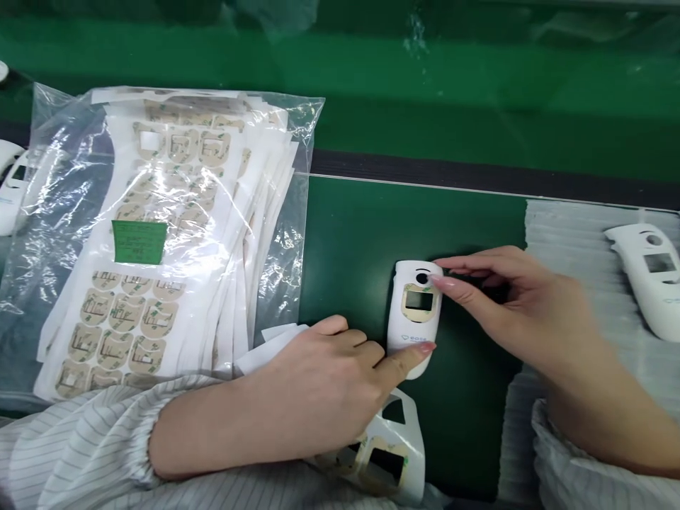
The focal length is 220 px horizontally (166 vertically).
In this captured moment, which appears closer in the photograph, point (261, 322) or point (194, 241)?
point (194, 241)

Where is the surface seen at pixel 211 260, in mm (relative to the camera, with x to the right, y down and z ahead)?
(-115, 7, 184)

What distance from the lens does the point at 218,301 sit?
18.6 centimetres

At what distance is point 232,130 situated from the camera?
191 mm

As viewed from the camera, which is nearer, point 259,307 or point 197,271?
point 197,271

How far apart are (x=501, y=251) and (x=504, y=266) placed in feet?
0.075

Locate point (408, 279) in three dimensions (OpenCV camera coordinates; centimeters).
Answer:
(6.0, 2.9, 20.8)

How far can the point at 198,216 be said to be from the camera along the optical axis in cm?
18.6

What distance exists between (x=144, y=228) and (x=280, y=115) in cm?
18.8

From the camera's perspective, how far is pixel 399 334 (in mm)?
200

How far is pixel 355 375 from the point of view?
13.6 centimetres

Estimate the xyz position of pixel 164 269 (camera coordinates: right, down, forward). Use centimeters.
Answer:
(-15.6, 1.8, 17.8)

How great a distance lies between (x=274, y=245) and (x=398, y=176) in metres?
0.154

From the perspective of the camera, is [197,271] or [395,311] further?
[395,311]

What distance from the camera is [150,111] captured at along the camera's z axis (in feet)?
0.586

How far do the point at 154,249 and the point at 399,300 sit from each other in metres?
0.226

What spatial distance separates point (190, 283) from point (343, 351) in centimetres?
14.5

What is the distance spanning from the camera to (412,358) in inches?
7.08

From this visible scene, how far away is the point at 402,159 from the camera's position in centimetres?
22.9

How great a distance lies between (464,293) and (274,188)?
0.669ft

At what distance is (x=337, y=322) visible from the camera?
178 millimetres
